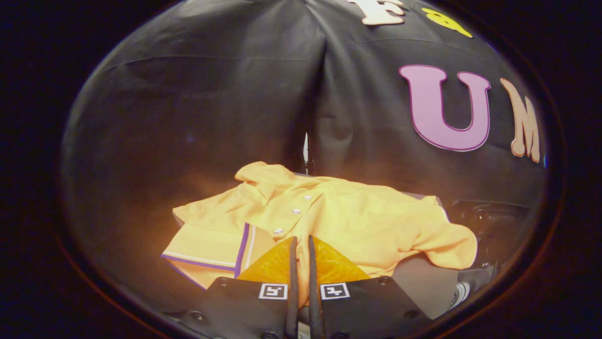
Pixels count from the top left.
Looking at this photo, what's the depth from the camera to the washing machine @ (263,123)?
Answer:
Not in frame.
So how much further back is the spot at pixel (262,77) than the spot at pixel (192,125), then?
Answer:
About 78 mm.
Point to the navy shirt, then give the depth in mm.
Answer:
No navy shirt in this image.
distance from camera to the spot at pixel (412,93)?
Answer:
About 352 mm.
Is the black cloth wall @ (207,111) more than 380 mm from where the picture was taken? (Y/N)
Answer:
N.
